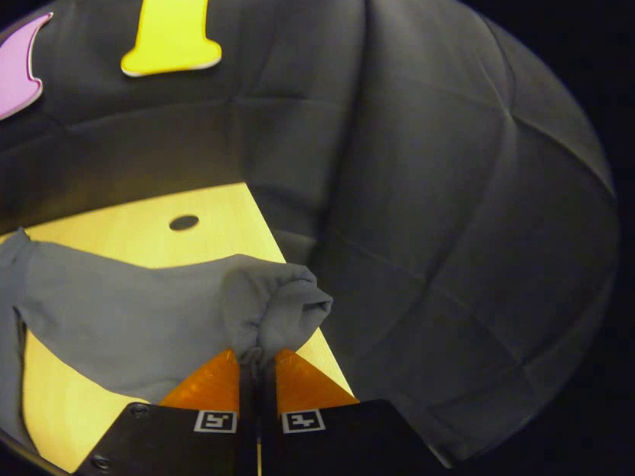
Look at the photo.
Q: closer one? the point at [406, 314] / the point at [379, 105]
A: The point at [379, 105]
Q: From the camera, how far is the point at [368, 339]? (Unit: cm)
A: Roughly 51.6 cm
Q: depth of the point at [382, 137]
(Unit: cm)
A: Roughly 38.7 cm
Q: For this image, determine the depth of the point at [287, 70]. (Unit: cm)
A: Roughly 35.1 cm
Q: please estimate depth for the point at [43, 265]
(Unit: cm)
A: Roughly 19.1 cm
